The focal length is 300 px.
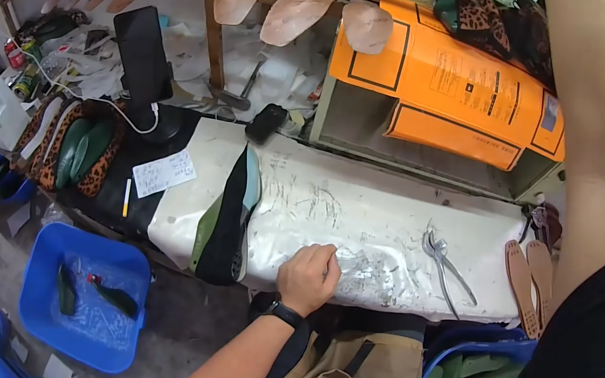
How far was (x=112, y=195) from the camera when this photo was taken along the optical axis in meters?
0.51

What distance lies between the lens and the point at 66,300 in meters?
0.92

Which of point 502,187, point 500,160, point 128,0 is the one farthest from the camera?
point 502,187

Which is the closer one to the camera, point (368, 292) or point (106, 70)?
point (368, 292)

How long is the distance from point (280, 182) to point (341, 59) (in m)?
0.27

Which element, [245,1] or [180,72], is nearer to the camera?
[245,1]

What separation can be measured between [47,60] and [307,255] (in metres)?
0.95

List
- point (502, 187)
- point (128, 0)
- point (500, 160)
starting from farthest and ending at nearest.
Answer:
point (502, 187), point (500, 160), point (128, 0)

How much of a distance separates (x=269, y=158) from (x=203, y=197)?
0.516 ft

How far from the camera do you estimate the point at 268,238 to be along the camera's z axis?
52.9cm

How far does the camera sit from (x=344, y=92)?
63.8 centimetres

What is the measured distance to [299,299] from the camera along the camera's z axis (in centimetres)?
44.8

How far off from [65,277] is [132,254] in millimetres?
386

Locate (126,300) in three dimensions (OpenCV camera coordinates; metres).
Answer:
(-0.717, 0.494, 1.017)

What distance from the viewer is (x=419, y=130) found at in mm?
458

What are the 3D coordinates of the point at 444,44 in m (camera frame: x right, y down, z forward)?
(0.236, -0.227, 0.401)

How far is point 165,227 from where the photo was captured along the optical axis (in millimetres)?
498

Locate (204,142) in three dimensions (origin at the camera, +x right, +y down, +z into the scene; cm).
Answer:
(-20.9, -9.6, 60.5)

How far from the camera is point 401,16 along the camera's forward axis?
40.8cm

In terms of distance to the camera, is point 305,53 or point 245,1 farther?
point 305,53

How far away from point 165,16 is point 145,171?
55.1 cm

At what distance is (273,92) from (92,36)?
70.5cm

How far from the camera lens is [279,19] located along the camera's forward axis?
14.19 inches
